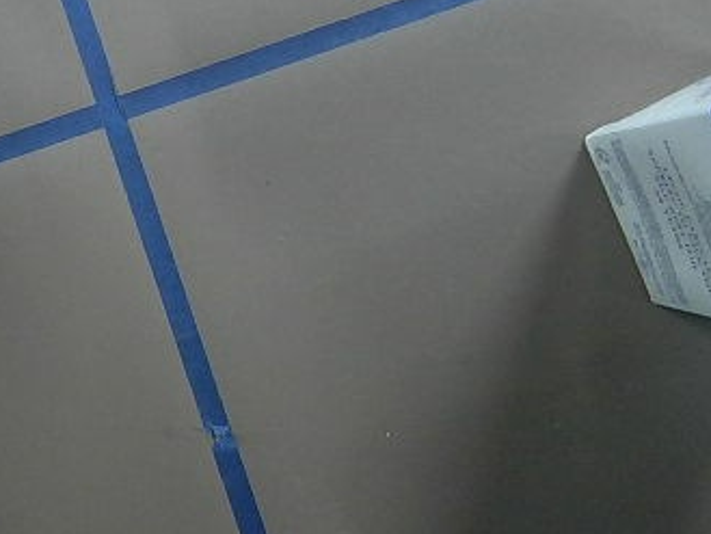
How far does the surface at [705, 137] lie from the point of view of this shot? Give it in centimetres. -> Estimated at 30.3 centimetres.
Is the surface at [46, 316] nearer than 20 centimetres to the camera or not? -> no
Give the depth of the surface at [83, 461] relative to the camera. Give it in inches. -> About 15.5 inches from the camera.
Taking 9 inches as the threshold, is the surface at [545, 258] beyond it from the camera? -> yes
